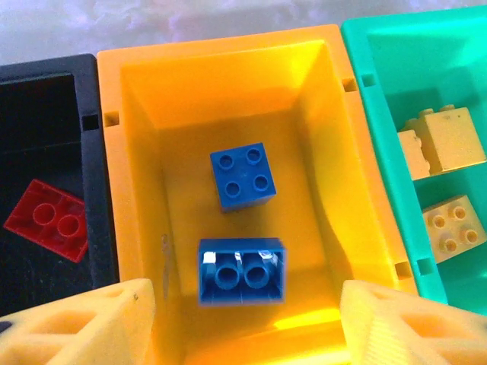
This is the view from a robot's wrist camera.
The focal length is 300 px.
Q1. If the arm on the image's left takes whichever of the two is further left, which does it take, the red lego at pixel [47, 220] or the blue lego at pixel [241, 272]?
A1. the red lego

Q2. To wedge a folded napkin into the gap between the red lego at pixel [47, 220] and the blue lego at pixel [241, 272], which side of the blue lego at pixel [241, 272] should it go against, from the camera's view: right or left?
A2. left

